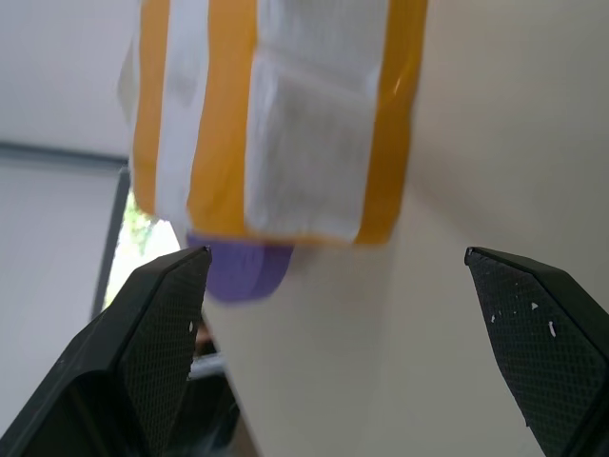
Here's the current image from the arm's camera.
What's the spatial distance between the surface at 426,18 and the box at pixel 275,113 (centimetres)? About 10.5cm
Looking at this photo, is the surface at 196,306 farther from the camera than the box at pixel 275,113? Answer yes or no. No
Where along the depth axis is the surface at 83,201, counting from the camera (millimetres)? About 841mm
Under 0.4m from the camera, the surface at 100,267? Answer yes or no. No
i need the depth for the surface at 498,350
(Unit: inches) About 3.4in
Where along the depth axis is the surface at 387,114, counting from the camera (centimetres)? About 17.2cm
